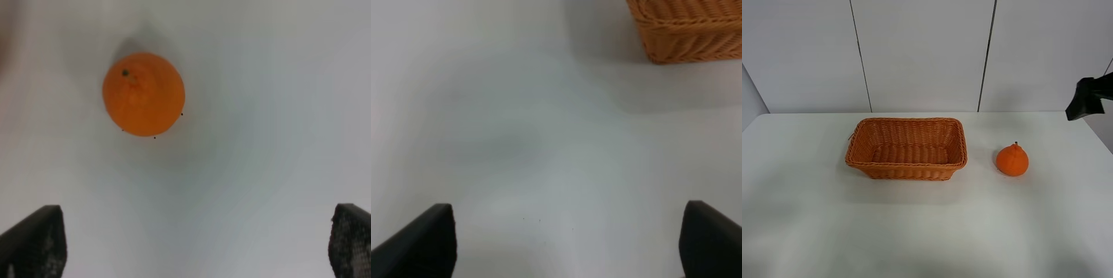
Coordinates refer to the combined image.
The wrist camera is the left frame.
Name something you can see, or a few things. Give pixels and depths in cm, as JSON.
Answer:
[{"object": "orange", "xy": [143, 93], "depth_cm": 31.0}]

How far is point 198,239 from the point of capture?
36.1 centimetres

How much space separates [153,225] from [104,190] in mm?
75

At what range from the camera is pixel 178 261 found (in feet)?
1.18

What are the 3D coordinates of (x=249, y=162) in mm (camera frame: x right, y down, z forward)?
(82, 43, 372)

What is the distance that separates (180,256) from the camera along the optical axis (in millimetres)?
359

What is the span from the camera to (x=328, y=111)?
380 millimetres

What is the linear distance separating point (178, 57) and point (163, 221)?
214mm

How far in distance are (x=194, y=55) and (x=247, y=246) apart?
0.25 meters

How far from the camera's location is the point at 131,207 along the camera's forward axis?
36.6cm

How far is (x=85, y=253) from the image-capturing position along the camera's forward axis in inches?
14.17

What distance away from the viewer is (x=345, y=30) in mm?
395

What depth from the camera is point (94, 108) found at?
382 mm

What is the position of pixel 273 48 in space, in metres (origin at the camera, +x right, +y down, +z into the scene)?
(0.118, -0.108, 0.391)

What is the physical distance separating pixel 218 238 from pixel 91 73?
268 mm
